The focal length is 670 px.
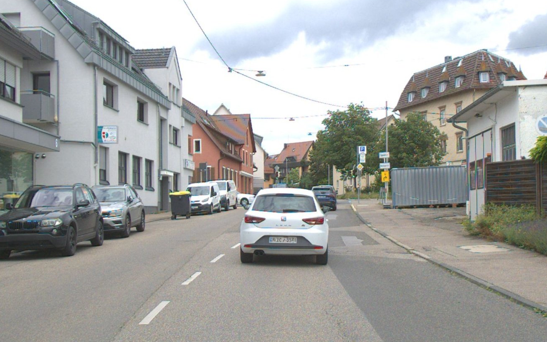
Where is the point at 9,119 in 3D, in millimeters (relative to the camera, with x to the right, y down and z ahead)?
(-8171, -1524, 21167)

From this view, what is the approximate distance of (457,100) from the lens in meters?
77.2

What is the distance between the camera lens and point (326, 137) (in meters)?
79.5

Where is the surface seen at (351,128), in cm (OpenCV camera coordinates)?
(906, -469, 7795)

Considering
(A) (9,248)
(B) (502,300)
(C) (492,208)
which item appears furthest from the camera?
(C) (492,208)

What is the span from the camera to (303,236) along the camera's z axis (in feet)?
40.4

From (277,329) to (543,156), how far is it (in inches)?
471

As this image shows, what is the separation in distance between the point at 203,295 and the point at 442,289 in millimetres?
3708

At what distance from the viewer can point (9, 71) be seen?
2511cm

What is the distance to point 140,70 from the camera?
4608cm

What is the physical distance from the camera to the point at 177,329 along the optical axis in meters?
7.16

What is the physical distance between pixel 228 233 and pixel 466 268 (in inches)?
417

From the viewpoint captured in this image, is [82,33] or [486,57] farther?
[486,57]

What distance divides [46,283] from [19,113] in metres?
16.1

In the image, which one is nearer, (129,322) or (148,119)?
(129,322)

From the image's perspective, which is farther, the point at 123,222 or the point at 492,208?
the point at 123,222

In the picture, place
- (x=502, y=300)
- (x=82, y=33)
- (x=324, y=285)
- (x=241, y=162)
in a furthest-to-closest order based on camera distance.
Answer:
1. (x=241, y=162)
2. (x=82, y=33)
3. (x=324, y=285)
4. (x=502, y=300)

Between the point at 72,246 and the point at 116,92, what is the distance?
2133 centimetres

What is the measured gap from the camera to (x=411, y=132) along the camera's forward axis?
222ft

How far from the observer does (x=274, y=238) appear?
1243cm

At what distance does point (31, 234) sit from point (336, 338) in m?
10.3

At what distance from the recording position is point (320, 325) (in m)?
7.42

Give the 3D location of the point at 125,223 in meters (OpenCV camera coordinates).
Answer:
(-4.59, 1.56, 21.02)
